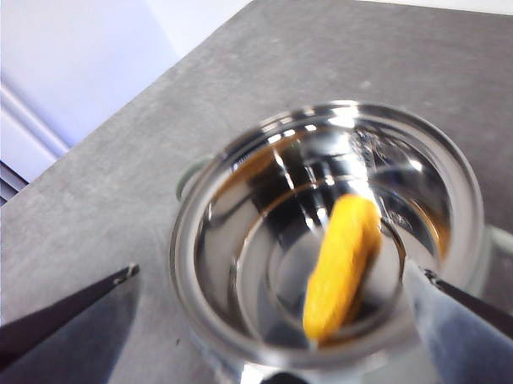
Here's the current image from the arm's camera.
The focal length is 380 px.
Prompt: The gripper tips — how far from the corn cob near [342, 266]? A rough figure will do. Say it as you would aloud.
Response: seven inches

